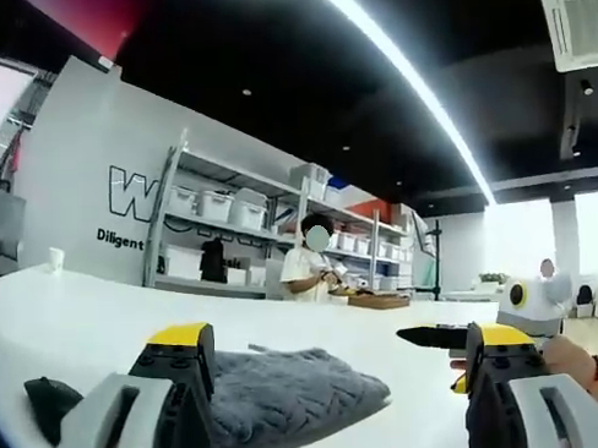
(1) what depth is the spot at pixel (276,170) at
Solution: roughly 3.52 m
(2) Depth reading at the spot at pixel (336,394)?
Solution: roughly 0.23 m
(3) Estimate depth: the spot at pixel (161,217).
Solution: roughly 1.89 m
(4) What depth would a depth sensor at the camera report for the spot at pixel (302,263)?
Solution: roughly 1.77 m
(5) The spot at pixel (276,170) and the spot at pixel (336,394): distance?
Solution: roughly 3.44 m
